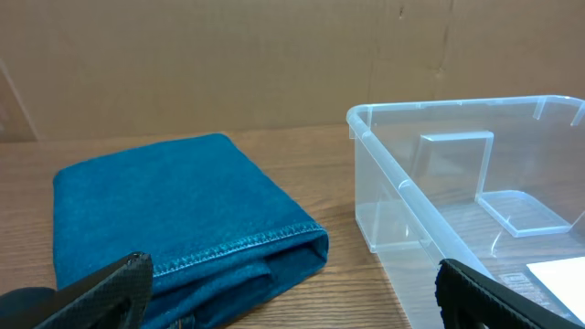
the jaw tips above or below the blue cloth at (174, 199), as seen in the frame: below
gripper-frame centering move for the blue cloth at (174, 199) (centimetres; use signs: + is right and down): [-12.9, 10.2]
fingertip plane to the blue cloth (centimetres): 20.1
